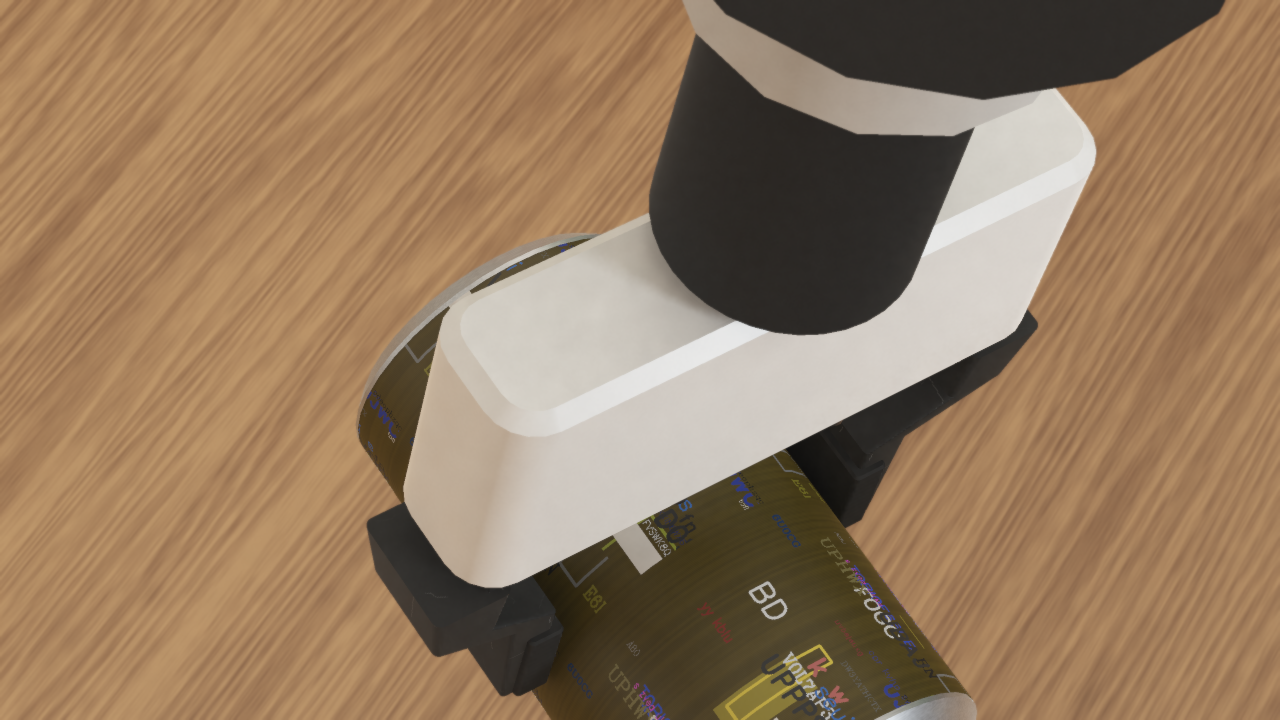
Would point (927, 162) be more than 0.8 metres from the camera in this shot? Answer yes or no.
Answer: no
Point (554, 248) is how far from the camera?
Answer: about 0.71 metres
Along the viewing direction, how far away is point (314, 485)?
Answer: about 1.77 metres
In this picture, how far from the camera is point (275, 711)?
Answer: about 1.69 metres
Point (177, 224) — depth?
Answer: about 1.88 metres
